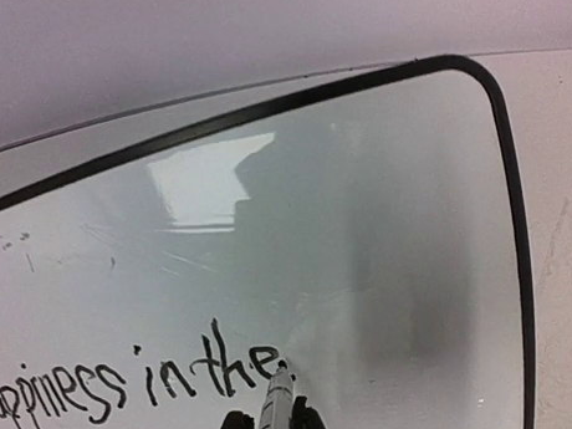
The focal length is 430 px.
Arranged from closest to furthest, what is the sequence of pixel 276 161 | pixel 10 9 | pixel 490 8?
pixel 276 161 < pixel 490 8 < pixel 10 9

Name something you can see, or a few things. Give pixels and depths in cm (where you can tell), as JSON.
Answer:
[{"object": "whiteboard", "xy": [378, 226], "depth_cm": 15.3}, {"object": "marker", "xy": [279, 403]}]

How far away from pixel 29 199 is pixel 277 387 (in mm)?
125

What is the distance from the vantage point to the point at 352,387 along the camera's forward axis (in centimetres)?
16.7

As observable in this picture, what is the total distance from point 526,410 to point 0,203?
0.255 metres

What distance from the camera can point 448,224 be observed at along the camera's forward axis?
5.96 inches

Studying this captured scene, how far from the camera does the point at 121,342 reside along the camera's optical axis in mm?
167

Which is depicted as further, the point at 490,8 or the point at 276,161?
the point at 490,8

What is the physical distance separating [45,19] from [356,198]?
630 millimetres

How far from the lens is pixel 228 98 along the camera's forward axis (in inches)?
22.22

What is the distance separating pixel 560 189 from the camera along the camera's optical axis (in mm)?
321

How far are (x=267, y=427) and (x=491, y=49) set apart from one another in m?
0.586

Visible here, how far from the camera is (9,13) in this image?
0.532 metres

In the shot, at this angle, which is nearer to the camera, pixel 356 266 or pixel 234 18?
pixel 356 266

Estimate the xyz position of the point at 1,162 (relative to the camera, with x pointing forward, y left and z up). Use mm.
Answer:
(666, 521, 97)

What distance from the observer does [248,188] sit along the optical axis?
0.152 metres

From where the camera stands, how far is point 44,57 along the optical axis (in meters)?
0.599

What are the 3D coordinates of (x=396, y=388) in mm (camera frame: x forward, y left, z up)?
(166, -47, -73)
